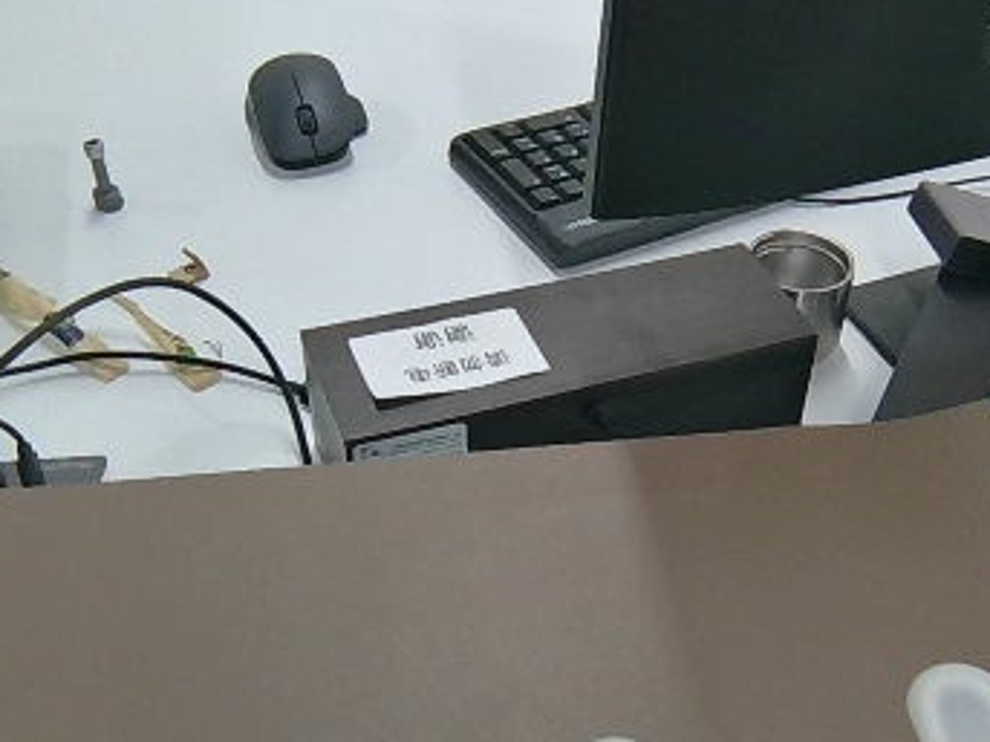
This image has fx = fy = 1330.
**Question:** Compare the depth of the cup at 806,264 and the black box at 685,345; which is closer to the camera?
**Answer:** black box

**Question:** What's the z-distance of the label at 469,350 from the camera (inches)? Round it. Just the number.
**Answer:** 24

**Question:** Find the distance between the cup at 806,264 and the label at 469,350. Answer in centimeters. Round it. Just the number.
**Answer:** 21

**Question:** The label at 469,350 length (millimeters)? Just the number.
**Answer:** 80

